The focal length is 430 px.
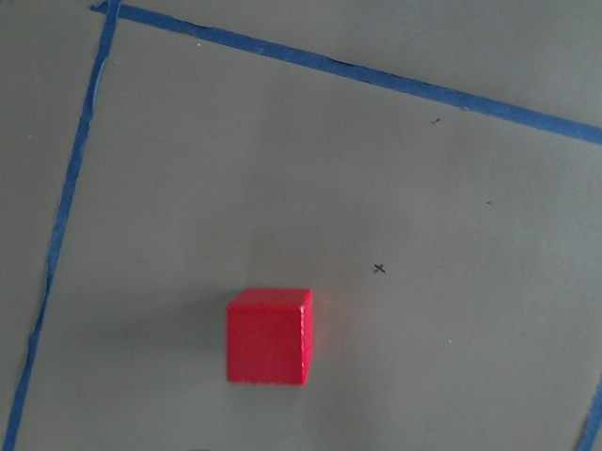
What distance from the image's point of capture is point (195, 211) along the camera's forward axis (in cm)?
31.6

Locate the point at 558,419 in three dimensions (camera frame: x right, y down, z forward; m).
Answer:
(0.176, 0.134, 0.297)

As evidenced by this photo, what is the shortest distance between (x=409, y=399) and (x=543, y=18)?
271 millimetres

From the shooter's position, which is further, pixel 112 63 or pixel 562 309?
pixel 112 63

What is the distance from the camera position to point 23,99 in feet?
1.068

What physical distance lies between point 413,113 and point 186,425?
282 millimetres

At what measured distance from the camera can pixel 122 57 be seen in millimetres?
314

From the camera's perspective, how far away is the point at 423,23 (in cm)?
28.9

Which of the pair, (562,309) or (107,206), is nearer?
(562,309)

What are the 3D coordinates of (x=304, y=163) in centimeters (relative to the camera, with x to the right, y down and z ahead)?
(0.1, -4.3, 30.5)

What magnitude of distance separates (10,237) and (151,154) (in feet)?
0.434

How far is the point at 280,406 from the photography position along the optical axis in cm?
32.0

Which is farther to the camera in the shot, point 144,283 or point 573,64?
point 144,283

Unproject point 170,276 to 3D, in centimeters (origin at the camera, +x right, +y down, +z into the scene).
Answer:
(-9.7, 3.9, 32.2)

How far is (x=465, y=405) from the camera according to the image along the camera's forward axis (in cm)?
30.4

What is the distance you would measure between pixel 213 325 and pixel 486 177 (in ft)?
0.717

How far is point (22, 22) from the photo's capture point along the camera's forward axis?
321 mm

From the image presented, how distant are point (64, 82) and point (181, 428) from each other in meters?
0.274

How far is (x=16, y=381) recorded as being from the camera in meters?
0.343

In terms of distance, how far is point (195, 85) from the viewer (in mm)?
309

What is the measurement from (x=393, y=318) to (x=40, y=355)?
273mm
